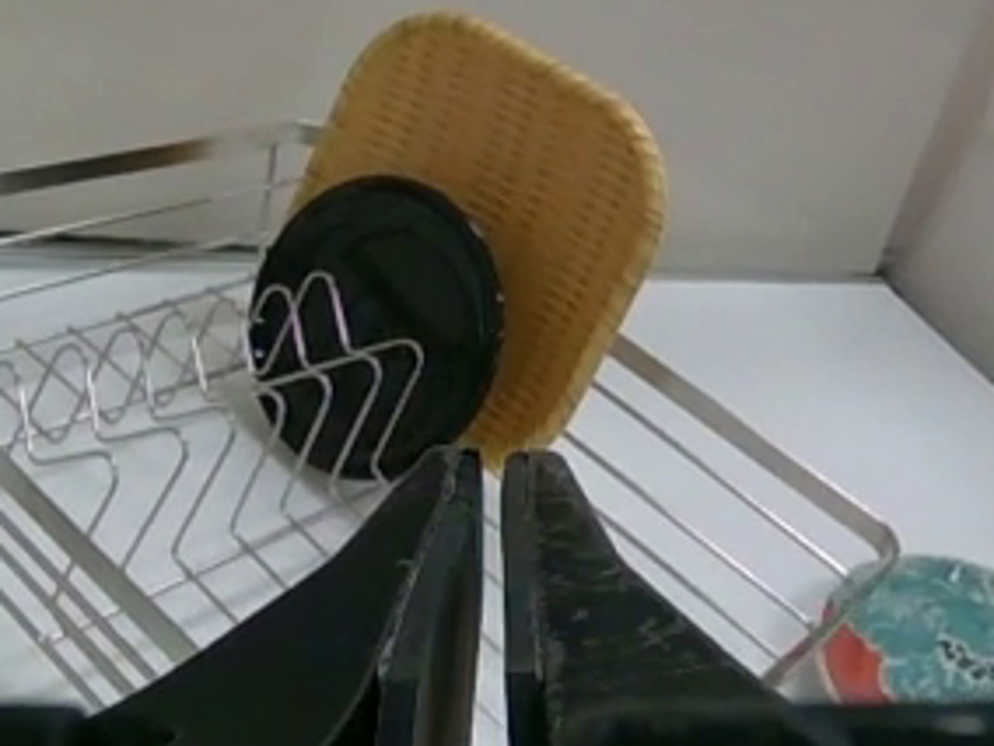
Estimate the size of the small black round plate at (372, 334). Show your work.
Actual span: about 14.6 cm
Opposite edges: (376, 176), (376, 478)
Span in the image = 478 - 176 = 302 px
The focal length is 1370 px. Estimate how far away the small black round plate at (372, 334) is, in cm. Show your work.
Depth = focal length * actual span / span in the image = 1370 * 14.6 / 302 = 66.2 cm
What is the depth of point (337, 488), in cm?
69.2
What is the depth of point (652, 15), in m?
0.926
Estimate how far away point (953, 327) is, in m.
1.137
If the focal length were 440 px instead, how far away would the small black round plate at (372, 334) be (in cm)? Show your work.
Depth = focal length * actual span / span in the image = 440 * 14.6 / 302 = 21.3 cm
